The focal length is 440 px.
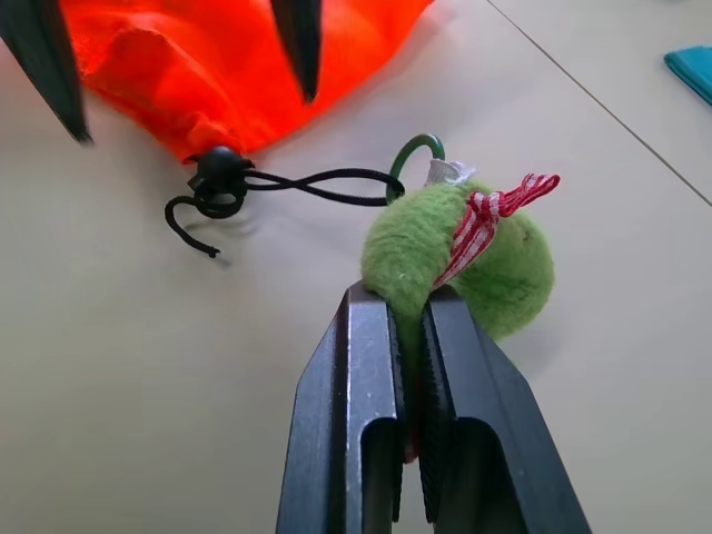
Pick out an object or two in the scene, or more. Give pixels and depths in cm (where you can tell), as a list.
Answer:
- red-and-white checked ribbon (488, 218): 9.0 cm
- black cord (317, 186)

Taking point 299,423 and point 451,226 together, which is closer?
point 299,423

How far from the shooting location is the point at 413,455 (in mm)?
72

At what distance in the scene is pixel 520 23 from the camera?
28.7cm

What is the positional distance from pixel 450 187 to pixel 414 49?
18.9 cm

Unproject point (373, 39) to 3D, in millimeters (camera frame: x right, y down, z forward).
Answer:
(12, -118, 226)

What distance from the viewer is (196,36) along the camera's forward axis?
17.9 centimetres

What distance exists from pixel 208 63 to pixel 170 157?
0.042 metres

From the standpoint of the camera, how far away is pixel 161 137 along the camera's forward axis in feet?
0.553

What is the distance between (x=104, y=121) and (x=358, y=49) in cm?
12.4

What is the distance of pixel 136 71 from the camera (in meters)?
0.165

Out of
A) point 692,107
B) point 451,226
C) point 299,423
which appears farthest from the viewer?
point 692,107

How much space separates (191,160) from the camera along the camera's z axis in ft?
0.550

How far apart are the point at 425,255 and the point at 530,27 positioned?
279 mm

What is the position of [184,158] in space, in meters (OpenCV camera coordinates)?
(-0.063, -0.041, 0.166)

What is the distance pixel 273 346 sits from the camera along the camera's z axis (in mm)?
140

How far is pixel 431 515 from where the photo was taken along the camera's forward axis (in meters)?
0.070

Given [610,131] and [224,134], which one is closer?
[224,134]
